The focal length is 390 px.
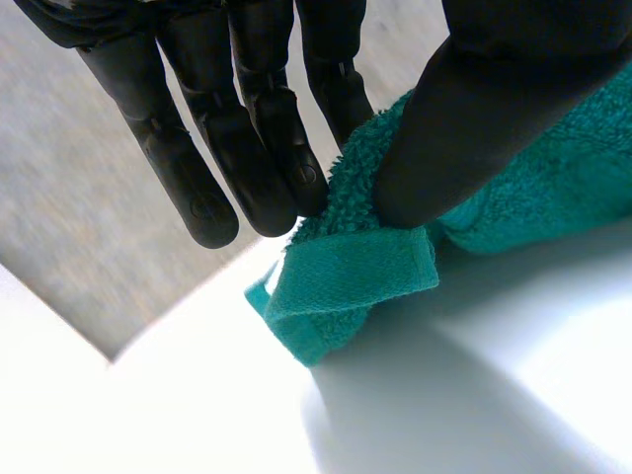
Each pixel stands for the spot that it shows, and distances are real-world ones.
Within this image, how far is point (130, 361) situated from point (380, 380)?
0.44m

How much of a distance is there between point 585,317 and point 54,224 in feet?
2.06

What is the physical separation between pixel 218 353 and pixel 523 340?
0.27 m

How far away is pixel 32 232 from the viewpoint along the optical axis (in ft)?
1.79

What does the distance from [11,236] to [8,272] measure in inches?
1.99

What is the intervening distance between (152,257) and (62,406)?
9.06 inches

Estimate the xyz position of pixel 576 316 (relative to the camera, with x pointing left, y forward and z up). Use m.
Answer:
(-0.114, 0.168, -0.033)

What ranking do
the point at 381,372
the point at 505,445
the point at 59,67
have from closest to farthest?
the point at 505,445 → the point at 381,372 → the point at 59,67

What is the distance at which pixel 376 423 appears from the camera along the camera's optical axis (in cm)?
18.7

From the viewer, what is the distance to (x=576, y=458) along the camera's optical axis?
127 millimetres

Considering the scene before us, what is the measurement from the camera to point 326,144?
634 mm

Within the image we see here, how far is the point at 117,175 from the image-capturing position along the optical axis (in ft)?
1.84

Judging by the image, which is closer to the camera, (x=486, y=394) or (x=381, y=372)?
(x=486, y=394)

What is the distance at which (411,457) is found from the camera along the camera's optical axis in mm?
163

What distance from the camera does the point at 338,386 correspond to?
22.2cm

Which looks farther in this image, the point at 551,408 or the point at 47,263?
the point at 47,263

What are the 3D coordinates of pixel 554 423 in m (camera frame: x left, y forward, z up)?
(-0.086, 0.139, -0.066)

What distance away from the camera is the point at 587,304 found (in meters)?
0.17

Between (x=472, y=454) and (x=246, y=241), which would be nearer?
(x=472, y=454)

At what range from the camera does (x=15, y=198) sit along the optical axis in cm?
53.3

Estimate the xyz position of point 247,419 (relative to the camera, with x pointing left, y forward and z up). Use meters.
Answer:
(0.045, 0.251, -0.117)

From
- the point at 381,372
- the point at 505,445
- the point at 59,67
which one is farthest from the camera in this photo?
the point at 59,67

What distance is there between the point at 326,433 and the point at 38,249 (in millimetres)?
544
